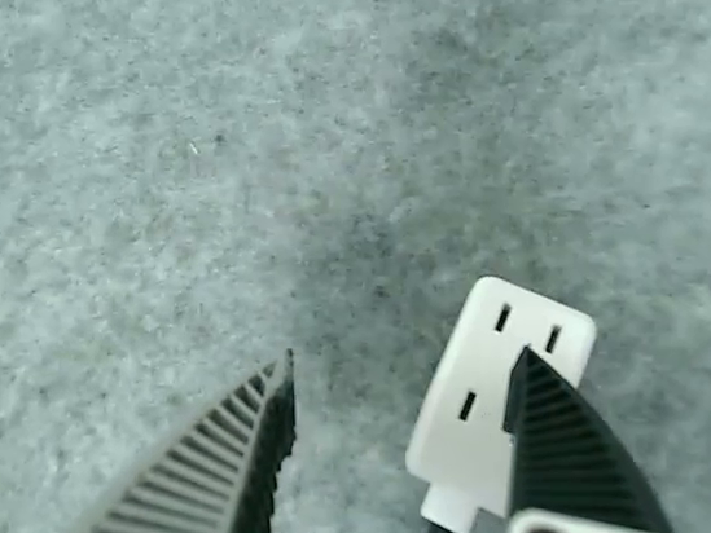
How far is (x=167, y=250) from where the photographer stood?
0.170m

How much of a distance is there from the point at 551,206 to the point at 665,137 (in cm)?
3.4

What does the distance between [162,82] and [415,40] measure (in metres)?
0.076

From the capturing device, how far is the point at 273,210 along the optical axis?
0.167 meters

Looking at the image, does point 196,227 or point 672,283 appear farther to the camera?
point 196,227

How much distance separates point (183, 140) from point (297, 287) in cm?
5.7

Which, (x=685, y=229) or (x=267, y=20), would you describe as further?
(x=267, y=20)

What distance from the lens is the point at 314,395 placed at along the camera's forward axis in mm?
157

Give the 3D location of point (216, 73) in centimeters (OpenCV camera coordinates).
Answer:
(-4.1, -5.8, 17.6)

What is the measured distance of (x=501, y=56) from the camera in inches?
6.43

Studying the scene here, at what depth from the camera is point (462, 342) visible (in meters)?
0.132

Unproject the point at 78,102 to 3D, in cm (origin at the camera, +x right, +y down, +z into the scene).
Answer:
(-8.5, -5.0, 18.2)

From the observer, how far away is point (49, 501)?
165mm

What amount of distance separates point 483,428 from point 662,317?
0.192ft

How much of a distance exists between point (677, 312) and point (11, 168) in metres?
0.195

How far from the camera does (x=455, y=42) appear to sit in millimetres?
166

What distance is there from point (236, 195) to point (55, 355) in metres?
0.070

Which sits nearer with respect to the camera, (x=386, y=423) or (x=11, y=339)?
(x=386, y=423)

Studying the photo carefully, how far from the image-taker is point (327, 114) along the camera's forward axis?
0.553ft

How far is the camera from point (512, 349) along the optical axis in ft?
0.427

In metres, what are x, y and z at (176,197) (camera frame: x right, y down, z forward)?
(-0.052, -0.020, 0.172)
